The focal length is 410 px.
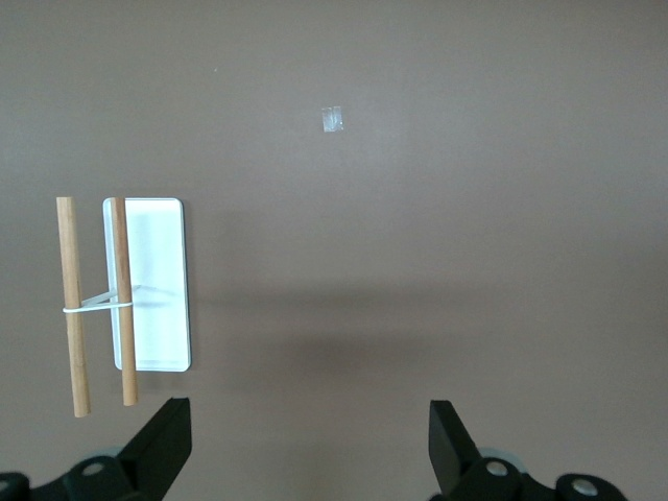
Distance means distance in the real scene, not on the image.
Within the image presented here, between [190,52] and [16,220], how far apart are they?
0.334 m

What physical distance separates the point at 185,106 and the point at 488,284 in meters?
0.462

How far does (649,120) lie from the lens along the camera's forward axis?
0.502 m

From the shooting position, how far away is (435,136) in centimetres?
51.6

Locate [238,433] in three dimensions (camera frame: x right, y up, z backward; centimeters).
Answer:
(-14.1, -25.5, -57.3)

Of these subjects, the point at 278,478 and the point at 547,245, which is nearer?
the point at 547,245

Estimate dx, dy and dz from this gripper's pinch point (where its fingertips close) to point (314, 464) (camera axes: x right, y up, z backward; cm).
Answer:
(-2.2, -23.7, -40.9)

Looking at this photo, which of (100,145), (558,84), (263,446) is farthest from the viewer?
(263,446)

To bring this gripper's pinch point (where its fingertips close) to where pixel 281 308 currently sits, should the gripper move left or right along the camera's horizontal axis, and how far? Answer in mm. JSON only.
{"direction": "left", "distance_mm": 66}

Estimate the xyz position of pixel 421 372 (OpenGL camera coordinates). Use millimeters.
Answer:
(114, -160, -551)

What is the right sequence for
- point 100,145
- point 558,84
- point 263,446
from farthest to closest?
point 263,446
point 100,145
point 558,84

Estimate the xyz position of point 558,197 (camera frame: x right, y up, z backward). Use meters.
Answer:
(0.285, 0.074, -0.518)

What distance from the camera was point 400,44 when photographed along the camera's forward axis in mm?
506

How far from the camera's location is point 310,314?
54.9 cm

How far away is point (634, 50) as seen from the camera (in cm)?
49.4

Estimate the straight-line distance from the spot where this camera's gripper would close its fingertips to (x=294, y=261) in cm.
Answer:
38.5

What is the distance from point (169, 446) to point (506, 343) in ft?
1.645

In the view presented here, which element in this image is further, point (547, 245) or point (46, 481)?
point (46, 481)

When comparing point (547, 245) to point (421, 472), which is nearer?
point (547, 245)

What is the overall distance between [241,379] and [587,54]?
24.24 inches

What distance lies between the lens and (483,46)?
0.501m

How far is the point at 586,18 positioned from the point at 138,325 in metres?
0.702

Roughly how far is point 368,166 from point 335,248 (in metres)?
0.116

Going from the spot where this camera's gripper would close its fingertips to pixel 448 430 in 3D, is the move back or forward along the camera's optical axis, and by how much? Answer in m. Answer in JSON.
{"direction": "back", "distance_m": 0.039}

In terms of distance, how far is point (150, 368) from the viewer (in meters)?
0.564

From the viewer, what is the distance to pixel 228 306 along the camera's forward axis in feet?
1.816

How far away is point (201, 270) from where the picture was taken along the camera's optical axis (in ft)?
1.803
